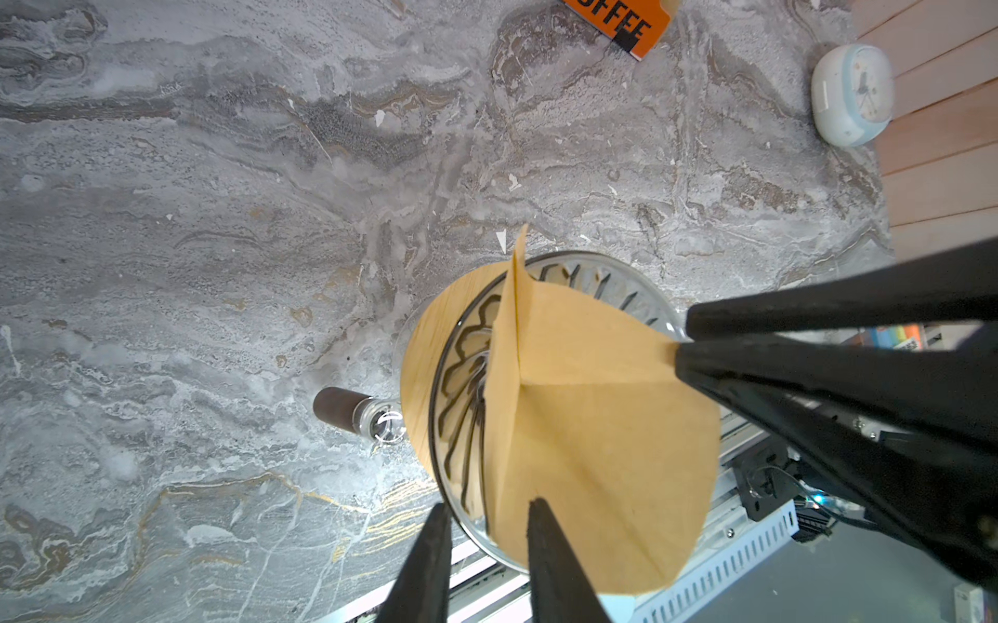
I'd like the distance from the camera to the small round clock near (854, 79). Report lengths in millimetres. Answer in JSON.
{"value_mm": 396}
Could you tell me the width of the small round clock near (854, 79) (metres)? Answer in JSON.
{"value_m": 0.094}
